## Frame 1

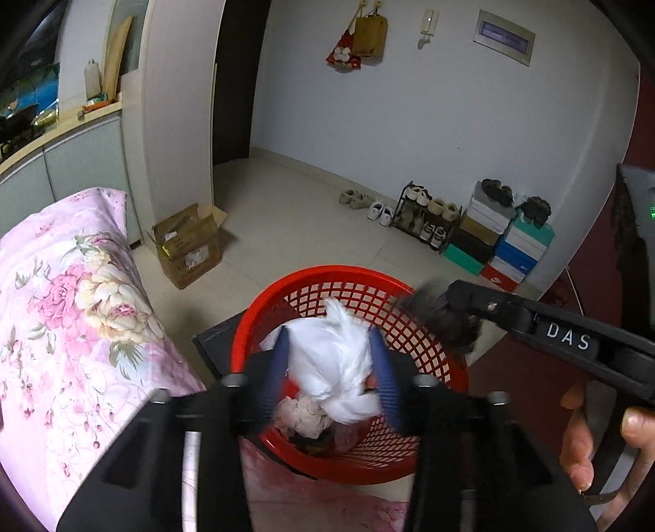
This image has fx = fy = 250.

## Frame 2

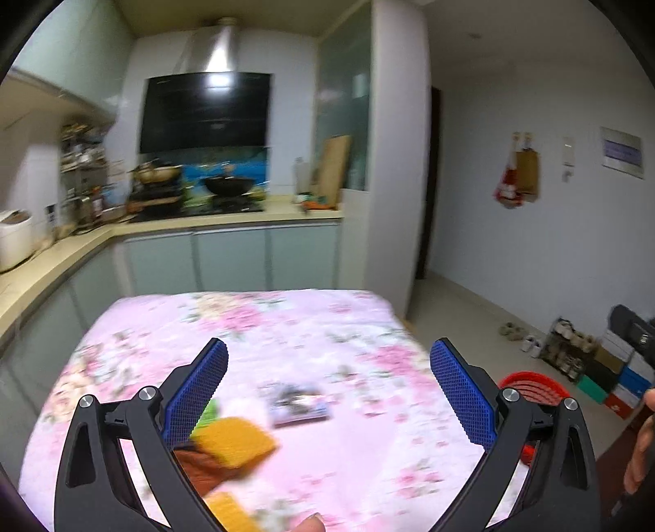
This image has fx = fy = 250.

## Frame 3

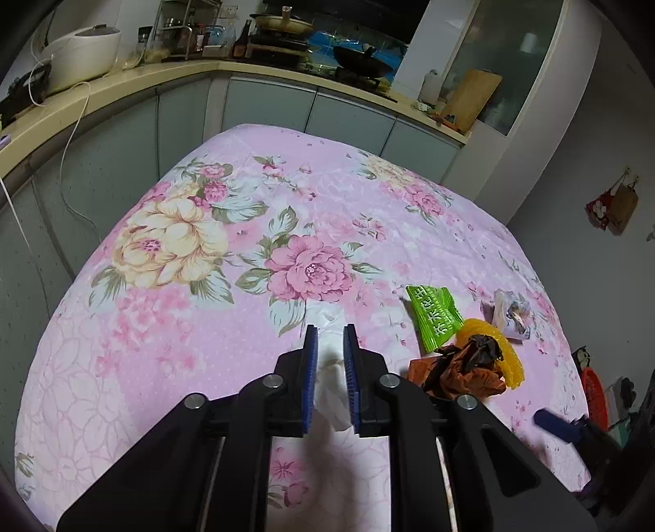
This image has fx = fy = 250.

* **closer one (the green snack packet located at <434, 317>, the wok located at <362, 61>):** The green snack packet.
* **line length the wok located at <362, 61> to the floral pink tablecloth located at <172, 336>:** 124.4 cm.
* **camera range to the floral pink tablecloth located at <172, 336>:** 13.6 cm.
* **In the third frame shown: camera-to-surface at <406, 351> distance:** 18.6 cm.
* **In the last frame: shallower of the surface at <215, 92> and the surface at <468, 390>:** The surface at <468, 390>.
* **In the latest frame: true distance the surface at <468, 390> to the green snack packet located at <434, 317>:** 7.2 cm.
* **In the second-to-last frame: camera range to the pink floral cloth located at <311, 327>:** 46.9 cm.
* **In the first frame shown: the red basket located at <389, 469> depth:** 12.6 cm.
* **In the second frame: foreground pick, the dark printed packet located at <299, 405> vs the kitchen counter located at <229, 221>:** The dark printed packet.
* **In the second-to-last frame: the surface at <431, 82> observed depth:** 183.7 cm.
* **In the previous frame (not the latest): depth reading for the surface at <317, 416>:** 27.2 cm.
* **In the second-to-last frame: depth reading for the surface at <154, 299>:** 47.4 cm.
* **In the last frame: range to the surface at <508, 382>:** 14.1 cm.
